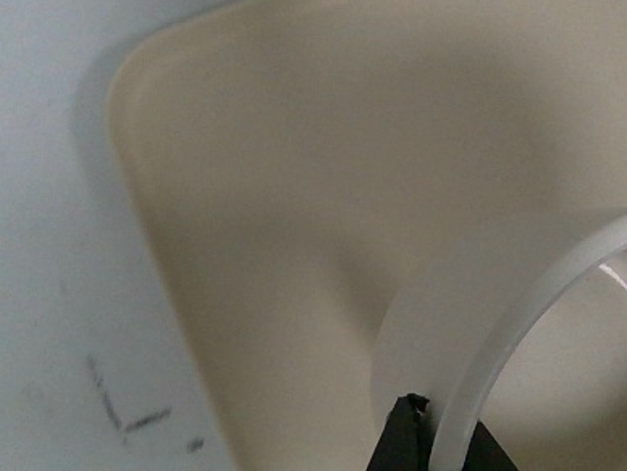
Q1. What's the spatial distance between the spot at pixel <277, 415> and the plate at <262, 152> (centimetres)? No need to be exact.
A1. about 10 cm

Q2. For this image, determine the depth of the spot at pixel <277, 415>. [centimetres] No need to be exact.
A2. about 23 cm

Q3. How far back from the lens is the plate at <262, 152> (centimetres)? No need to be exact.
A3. about 24 cm

